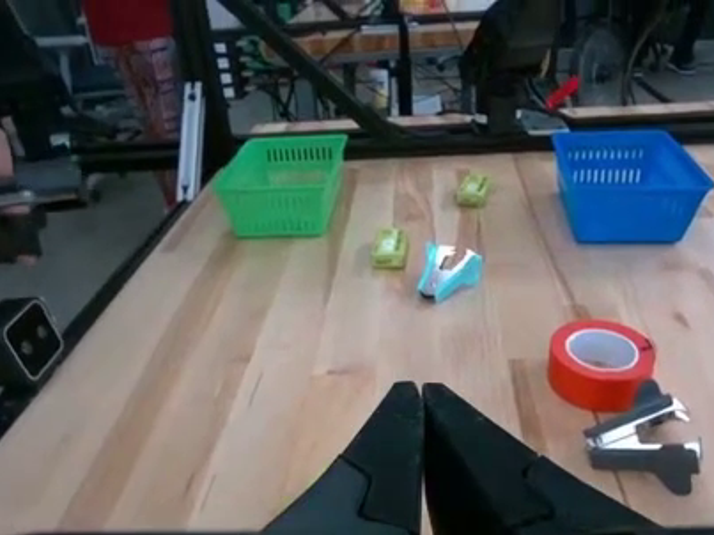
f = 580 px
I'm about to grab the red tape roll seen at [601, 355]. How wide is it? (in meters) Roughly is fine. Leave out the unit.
0.06

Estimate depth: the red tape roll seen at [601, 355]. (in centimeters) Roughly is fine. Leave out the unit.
35

